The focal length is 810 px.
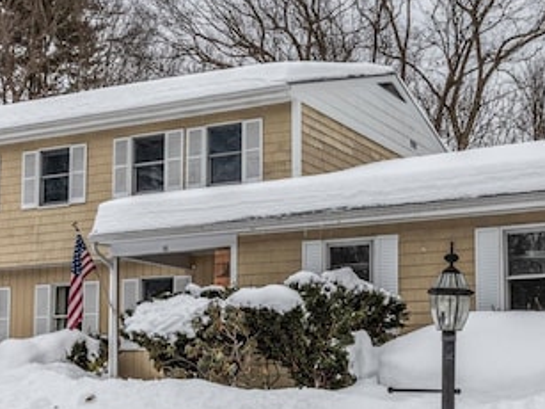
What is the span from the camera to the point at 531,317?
10.1m

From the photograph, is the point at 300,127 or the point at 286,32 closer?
the point at 300,127

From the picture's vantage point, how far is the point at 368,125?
1731 cm

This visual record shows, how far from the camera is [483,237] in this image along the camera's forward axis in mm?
11280

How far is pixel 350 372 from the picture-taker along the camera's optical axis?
32.4 feet

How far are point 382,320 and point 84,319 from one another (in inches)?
301

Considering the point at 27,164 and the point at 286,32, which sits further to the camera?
the point at 286,32

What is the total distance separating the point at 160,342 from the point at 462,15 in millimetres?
18276

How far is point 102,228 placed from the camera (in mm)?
13912

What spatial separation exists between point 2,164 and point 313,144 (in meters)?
7.02

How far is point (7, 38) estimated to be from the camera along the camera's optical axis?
26.9m

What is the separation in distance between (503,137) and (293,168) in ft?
43.3

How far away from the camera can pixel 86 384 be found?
9.09 m

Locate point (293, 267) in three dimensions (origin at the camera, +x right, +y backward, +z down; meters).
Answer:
(0.33, -12.59, 0.98)

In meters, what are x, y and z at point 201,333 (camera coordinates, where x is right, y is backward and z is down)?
(-0.87, -10.00, 1.58)

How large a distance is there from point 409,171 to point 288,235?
217 cm

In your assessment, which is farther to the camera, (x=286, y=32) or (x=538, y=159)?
(x=286, y=32)

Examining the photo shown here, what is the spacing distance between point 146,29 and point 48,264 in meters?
13.2

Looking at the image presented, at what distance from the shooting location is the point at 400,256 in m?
11.8

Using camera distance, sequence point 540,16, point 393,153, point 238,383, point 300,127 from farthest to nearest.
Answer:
point 540,16 > point 393,153 > point 300,127 > point 238,383

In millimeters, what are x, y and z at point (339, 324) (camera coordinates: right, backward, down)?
(819, -9806, 1456)

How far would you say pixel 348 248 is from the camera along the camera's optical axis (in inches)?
486

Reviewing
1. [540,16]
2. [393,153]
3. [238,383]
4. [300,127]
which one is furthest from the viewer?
[540,16]
